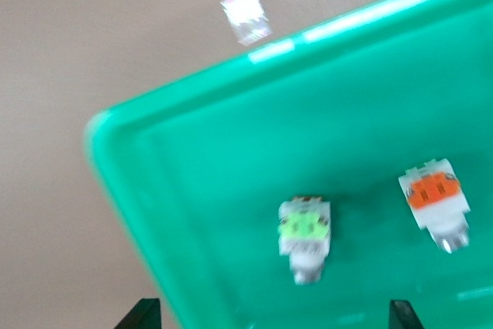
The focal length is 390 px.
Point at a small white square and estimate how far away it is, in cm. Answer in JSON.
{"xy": [247, 16], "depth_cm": 27.1}
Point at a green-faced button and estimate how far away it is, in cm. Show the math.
Location: (303, 233)
Opposite edges: (303, 197), (306, 283)
Size in pixels = sqrt((306 - 303)**2 + (283 - 197)**2) = 86 px
True size ~ 6.7 cm
Depth = focal length * true size / size in pixels = 390 * 6.7 / 86 = 30.4 cm
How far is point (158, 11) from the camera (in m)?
0.277
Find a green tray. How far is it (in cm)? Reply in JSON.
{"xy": [477, 118], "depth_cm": 27.4}
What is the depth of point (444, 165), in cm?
27.6
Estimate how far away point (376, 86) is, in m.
0.275
